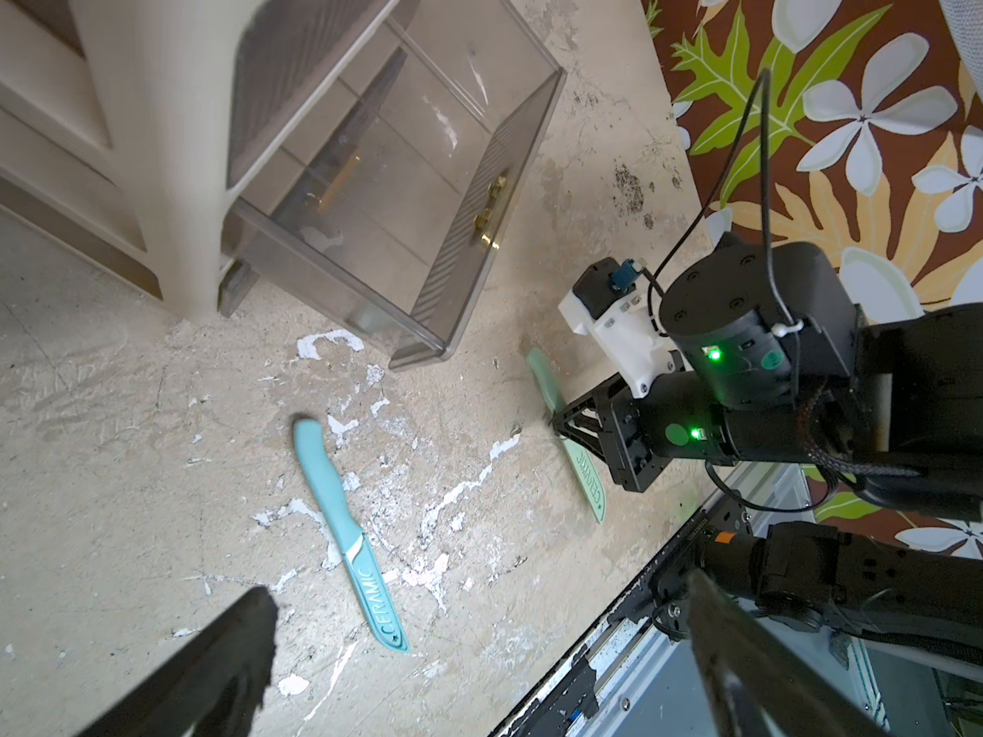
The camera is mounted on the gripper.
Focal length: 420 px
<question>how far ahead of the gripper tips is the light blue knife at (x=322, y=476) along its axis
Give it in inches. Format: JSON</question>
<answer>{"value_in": 6.2}</answer>
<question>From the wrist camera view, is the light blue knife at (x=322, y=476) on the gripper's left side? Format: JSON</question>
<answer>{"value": true}</answer>
